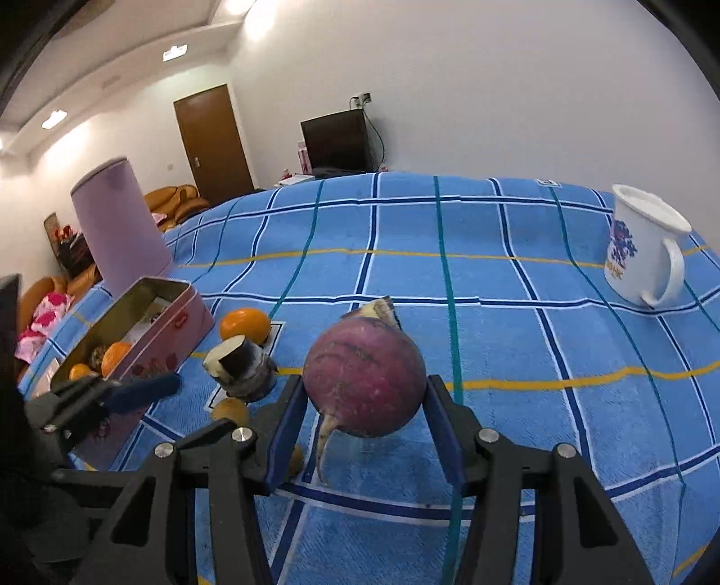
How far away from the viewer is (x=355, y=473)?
0.412ft

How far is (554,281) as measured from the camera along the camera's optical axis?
0.21 metres

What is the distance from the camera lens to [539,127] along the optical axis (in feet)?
2.60

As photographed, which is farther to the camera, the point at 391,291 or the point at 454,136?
the point at 454,136

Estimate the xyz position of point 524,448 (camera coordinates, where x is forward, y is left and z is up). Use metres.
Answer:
(0.070, -0.052, -0.045)

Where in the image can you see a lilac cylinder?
[119,225]

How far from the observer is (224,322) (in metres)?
0.20

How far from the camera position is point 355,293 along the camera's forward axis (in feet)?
0.79

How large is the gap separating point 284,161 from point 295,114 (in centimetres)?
71.2

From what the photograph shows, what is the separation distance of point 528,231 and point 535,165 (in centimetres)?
102.6

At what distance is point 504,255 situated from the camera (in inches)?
10.29

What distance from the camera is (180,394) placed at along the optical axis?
0.595 feet

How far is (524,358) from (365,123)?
5.626 feet

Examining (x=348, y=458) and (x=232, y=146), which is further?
(x=232, y=146)

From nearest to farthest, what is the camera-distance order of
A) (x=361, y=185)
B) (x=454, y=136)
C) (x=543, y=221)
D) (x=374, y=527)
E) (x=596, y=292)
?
(x=374, y=527) < (x=596, y=292) < (x=543, y=221) < (x=361, y=185) < (x=454, y=136)

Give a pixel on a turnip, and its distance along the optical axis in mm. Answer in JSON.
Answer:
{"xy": [365, 383], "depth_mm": 93}

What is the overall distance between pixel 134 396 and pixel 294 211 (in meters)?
0.30

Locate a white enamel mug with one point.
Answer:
(644,252)

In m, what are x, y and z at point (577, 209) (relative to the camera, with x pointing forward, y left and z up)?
(0.243, -0.258, 0.122)

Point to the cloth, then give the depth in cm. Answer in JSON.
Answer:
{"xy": [495, 315], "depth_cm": 19.6}

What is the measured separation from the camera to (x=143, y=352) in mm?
171
